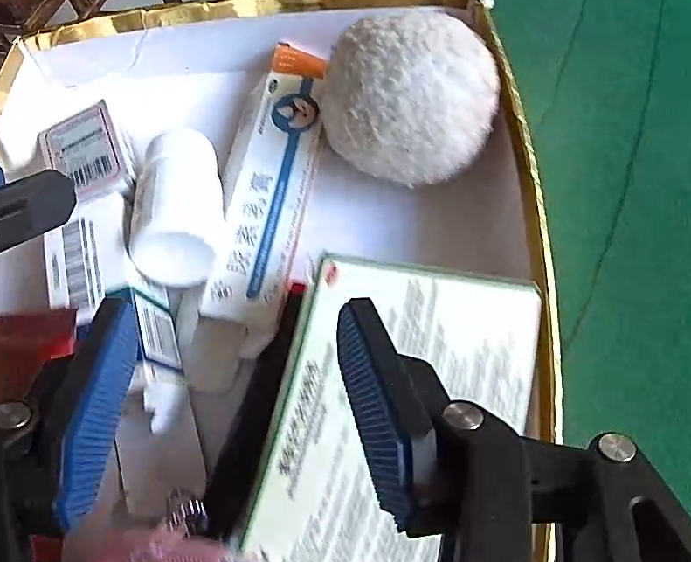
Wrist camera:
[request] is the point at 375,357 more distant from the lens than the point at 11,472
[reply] yes
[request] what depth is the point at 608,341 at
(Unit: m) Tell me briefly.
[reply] 0.195 metres or so.
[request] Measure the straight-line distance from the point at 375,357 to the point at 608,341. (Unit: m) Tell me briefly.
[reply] Estimated: 0.136 metres.
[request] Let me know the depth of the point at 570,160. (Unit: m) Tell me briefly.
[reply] 0.223 metres or so.
